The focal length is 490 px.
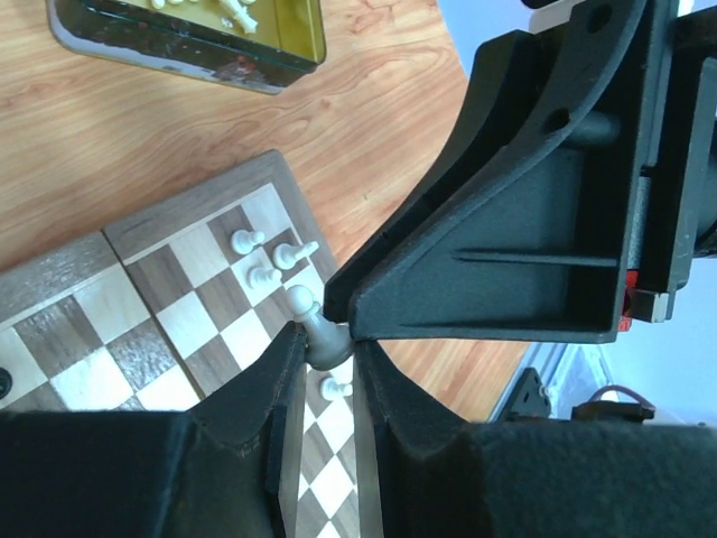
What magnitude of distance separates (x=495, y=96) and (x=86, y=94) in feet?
0.789

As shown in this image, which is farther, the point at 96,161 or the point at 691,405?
the point at 691,405

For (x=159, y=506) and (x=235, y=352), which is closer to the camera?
(x=159, y=506)

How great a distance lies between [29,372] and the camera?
8.50 inches

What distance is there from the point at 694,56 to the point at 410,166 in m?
0.364

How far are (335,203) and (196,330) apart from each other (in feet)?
0.593

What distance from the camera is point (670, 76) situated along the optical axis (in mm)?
149

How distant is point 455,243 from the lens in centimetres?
13.8

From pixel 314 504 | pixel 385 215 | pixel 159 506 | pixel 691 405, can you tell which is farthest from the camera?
pixel 691 405

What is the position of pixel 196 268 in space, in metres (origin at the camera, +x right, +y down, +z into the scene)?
(-0.097, 0.000, 0.285)

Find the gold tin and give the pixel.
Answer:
[184, 34]

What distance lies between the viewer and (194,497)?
3.8cm

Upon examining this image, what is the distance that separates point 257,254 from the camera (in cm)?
31.9

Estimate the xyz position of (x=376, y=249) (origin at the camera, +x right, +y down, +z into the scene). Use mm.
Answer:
(6, -6, 153)

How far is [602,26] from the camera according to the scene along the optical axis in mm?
143

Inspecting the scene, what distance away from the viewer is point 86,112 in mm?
277

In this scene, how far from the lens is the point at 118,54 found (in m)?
0.288

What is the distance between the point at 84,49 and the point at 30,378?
19.1cm
